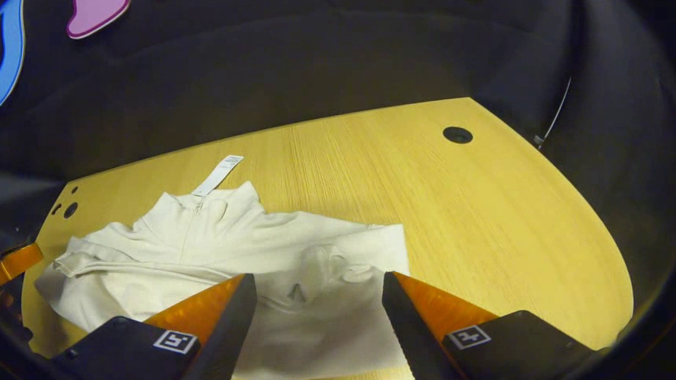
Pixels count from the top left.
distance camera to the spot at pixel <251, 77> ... 34.9 centimeters
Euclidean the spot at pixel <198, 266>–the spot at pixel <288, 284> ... 12.4 centimeters
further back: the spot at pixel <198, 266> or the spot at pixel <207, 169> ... the spot at pixel <207, 169>
